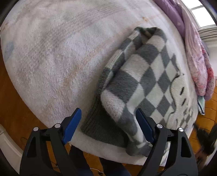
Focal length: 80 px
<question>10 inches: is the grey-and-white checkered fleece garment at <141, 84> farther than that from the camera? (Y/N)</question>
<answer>N</answer>
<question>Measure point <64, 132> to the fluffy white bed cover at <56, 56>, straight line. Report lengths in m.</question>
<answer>about 0.137 meters</answer>
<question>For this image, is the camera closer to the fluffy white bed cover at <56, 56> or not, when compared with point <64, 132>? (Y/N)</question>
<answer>N</answer>
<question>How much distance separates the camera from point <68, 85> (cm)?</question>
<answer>about 14.2 centimeters</answer>
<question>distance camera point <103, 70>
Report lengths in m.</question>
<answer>about 0.153 meters</answer>
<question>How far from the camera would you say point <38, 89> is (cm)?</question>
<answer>about 12.0 centimeters</answer>
